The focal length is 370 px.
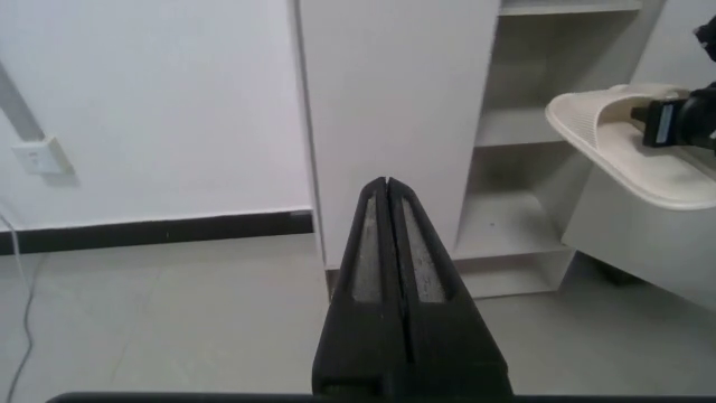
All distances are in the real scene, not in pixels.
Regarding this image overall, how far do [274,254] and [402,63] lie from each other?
459mm

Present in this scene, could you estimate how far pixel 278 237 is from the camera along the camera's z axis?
732 mm

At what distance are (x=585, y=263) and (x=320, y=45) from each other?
654mm

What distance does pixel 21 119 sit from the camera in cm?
56.9

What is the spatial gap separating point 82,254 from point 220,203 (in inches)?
11.84

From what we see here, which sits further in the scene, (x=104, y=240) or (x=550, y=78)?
(x=104, y=240)

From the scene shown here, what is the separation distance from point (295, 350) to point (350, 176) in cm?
30.7

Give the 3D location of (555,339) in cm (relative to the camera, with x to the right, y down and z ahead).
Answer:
(33.3, 21.7, 59.2)

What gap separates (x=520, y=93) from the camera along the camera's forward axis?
0.62m

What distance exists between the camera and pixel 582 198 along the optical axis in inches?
20.09

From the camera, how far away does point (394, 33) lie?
13.85 inches

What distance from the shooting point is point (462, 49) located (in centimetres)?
36.8

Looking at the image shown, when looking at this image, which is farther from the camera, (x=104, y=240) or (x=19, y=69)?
(x=104, y=240)

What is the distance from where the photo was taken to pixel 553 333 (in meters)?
0.60

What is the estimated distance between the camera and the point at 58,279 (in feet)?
2.22

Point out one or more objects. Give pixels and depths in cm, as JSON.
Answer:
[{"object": "floor", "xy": [168, 302], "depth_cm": 63.5}]

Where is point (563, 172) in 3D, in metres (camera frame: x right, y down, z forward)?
(0.330, -0.055, 0.566)
